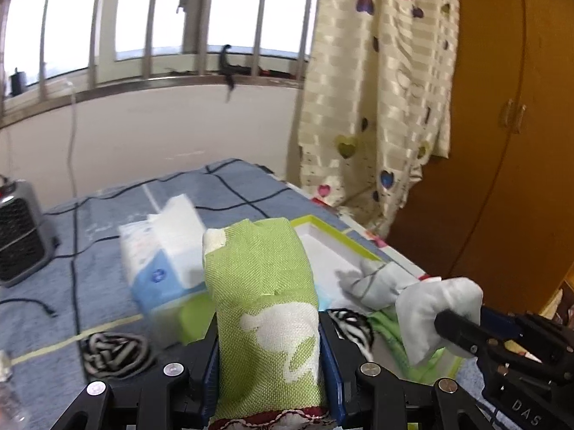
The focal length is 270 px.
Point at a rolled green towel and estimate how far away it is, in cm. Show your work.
Location: (266, 298)
Edges: (217, 334), (318, 323)
Span in the image = sqrt((318 - 217)^2 + (334 - 323)^2) = 102 px
Physical span: about 3.9 cm
Distance = focal length * physical span / span in the image = 270 * 3.9 / 102 = 10.3 cm
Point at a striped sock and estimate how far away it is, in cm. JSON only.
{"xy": [115, 349], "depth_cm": 19.5}
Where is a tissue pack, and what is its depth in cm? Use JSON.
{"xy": [167, 251], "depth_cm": 22.8}
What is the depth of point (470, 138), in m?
0.656
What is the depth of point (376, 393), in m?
0.064
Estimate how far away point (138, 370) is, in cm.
19.0
